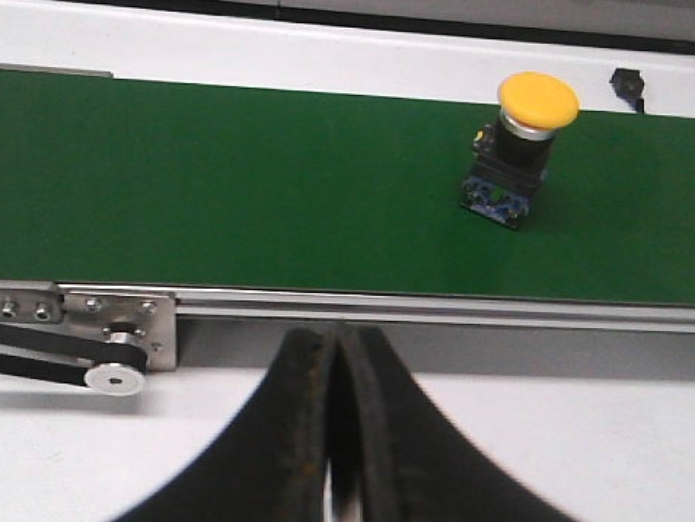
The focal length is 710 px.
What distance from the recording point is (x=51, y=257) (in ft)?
1.08

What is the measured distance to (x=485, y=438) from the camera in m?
0.38

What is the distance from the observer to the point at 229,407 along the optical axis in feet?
1.22

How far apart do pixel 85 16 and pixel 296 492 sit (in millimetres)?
566

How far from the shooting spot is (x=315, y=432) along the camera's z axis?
83 millimetres

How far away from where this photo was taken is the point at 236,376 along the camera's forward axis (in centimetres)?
38.1

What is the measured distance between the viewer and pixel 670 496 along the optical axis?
14.78 inches

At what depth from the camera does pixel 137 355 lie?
1.098 feet

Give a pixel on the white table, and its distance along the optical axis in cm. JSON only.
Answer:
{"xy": [595, 449], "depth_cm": 38.6}

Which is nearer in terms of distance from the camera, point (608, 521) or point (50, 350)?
point (50, 350)

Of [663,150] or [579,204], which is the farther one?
[663,150]

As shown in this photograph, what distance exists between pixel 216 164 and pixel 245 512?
328mm

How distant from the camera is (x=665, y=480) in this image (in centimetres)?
38.1

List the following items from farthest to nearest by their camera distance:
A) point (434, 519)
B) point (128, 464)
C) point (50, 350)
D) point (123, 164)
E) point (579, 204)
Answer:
point (579, 204), point (123, 164), point (128, 464), point (50, 350), point (434, 519)

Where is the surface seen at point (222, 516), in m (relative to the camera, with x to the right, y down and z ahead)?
(-0.011, 0.023, 0.066)

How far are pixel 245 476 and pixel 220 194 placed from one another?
0.30 metres

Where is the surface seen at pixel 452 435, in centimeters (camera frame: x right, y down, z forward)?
(1.2, 2.0, 8.3)

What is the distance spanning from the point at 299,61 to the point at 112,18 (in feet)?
0.50
